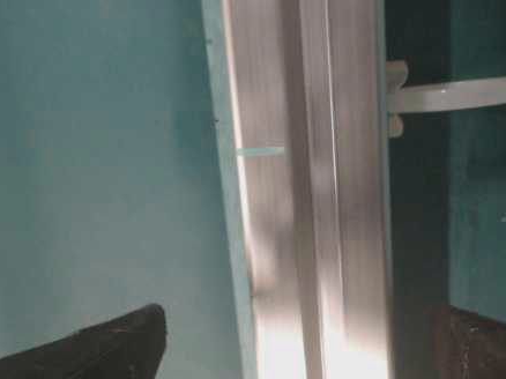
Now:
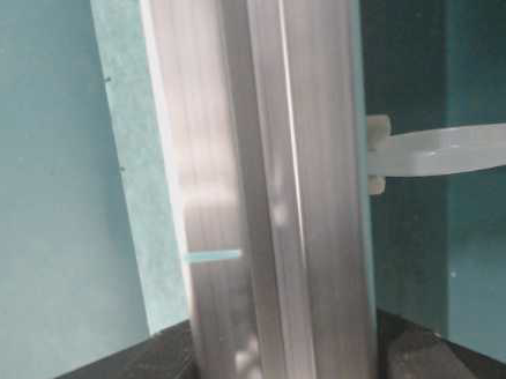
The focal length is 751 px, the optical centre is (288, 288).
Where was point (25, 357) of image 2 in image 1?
[117, 287]
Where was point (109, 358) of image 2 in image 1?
on the gripper
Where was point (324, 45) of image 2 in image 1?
out of view
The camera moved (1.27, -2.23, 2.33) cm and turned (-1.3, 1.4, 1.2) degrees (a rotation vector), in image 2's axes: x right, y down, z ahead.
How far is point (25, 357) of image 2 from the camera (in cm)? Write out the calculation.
In image 1: (117, 287)
Lens distortion: small
Corrected for the turn = (117, 287) rotated by (1.3, -1.4, -1.2) degrees = (97, 274)
Parallax in y = 274 - 357 = -83 px
Pixels from centre = 274 - 288 = -14 px
Depth = (focal length · move down - pixels from centre · move ahead) / parallax = (751 · (-2.23) - (-14) · 2.33) / (-83) = (-1674.73 - (-32.62)) / (-83) = -1642.11 / (-83) = 19.8 cm
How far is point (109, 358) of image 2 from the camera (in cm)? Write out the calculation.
In image 1: it moves with the camera, so can't triangulate
Estimated depth ≈ 11.5 cm
